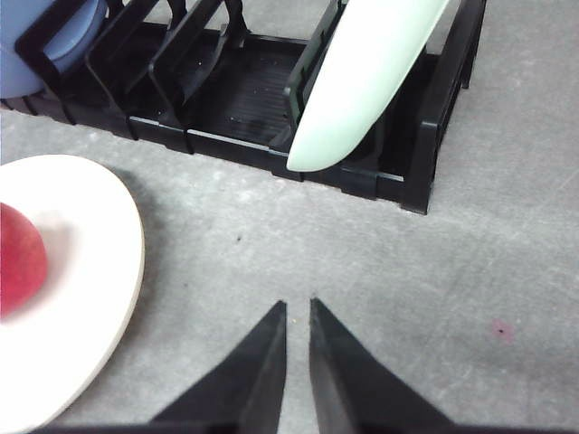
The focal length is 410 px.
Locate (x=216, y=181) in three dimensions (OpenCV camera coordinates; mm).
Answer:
(-57, -25, 290)

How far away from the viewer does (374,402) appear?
72mm

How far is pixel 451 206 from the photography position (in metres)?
0.245

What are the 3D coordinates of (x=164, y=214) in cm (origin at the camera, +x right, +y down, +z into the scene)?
(-9.3, -0.1, 28.5)

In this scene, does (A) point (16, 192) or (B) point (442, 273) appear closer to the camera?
(B) point (442, 273)

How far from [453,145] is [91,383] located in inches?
10.35

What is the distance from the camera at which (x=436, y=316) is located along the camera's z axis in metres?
0.217

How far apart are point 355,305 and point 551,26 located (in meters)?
0.254

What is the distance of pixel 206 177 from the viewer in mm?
293

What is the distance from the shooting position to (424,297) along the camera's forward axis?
222 millimetres

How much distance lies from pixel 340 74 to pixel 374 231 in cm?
12.6

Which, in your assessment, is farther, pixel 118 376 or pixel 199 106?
pixel 199 106

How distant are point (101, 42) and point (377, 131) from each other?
0.193 meters

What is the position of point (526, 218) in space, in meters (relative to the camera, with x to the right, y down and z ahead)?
(0.130, 0.001, 0.233)

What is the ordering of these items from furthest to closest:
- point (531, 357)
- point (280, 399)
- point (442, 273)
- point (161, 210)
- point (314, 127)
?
point (161, 210)
point (442, 273)
point (531, 357)
point (314, 127)
point (280, 399)

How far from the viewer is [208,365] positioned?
0.745ft

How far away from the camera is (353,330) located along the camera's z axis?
22.1 centimetres

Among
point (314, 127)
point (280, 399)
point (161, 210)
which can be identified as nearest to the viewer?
point (280, 399)

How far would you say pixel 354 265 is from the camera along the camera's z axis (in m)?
0.239

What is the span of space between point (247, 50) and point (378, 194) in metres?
0.170

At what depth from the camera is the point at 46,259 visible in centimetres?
26.4

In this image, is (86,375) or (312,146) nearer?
(312,146)

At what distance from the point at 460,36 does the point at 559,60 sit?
0.127 metres
